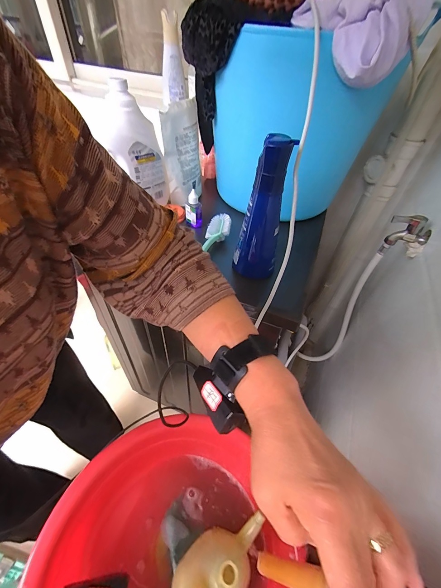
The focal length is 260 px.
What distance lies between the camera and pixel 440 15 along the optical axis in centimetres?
41.5

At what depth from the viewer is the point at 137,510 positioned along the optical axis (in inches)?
21.35

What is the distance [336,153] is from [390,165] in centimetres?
14.9

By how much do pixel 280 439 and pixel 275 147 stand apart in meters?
0.355

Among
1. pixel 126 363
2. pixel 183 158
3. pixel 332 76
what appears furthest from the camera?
pixel 126 363

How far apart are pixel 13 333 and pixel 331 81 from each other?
1.894ft

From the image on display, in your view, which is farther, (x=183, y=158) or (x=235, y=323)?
(x=183, y=158)

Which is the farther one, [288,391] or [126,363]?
[126,363]

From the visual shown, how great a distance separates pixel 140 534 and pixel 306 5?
0.967 meters

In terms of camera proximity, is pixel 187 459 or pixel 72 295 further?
pixel 187 459

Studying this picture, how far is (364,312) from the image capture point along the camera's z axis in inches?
30.53

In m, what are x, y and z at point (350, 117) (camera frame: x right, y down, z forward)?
(0.249, -0.339, 0.492)

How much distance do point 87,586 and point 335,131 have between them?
2.712ft

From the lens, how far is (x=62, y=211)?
22.6 cm

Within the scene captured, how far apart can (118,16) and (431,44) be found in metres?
1.121

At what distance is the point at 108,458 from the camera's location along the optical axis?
18.31 inches

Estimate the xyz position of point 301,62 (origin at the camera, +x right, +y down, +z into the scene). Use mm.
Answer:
(120, -344, 381)

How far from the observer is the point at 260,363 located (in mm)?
233

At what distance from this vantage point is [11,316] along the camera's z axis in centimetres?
22.5

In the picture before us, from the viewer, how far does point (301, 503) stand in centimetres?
16.8

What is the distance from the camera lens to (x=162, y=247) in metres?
0.281

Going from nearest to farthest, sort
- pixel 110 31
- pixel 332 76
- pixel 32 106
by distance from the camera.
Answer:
pixel 32 106
pixel 332 76
pixel 110 31

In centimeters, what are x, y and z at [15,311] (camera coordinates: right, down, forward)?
(-18.1, 1.6, 22.7)
